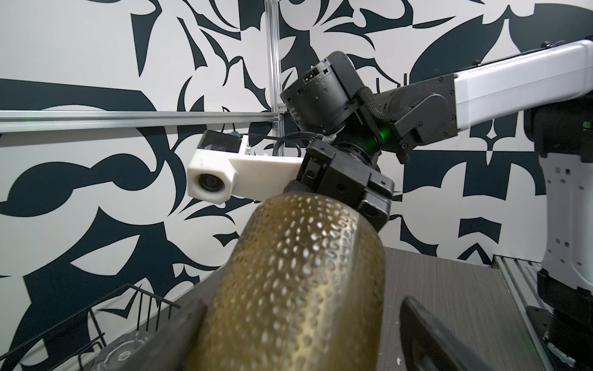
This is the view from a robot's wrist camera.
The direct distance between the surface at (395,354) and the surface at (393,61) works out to 72.6 cm.
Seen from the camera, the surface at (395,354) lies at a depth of 41.9 cm.
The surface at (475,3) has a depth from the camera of 59.1 cm.
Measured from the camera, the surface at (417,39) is 67.2 cm away.
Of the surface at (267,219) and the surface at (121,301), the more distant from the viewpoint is the surface at (121,301).
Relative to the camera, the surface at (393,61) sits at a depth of 71.6 cm.
